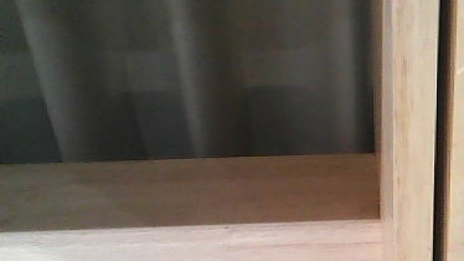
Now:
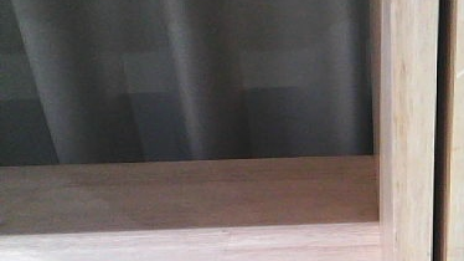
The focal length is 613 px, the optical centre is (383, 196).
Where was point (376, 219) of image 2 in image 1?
[377, 216]
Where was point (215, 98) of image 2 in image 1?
[217, 97]
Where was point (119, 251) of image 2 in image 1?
[122, 248]
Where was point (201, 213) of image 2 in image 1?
[203, 210]
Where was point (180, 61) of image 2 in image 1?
[182, 60]
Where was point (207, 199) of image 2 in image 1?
[210, 196]
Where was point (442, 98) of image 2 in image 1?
[442, 95]
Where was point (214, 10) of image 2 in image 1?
[216, 9]
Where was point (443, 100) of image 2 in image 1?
[444, 96]
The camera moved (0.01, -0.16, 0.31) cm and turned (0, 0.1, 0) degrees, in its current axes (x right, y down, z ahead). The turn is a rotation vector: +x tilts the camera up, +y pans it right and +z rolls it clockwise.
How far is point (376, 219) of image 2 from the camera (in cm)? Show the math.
Same point in image 1: (377, 216)
Lens distortion: small
With the camera's turn undone = (377, 216) rotated by (0, -0.1, 0) degrees = (376, 216)
Shift in y = 216 - 219 = -3 px, too small to triangulate
Depth ≈ 47.1 cm
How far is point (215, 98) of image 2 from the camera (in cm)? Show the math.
Same point in image 1: (217, 97)
Lens distortion: small
With the camera's turn undone = (217, 97) rotated by (0, -0.1, 0) degrees = (216, 97)
Shift in x = 216 - 215 = 1 px, too small to triangulate
Depth ≈ 62.9 cm
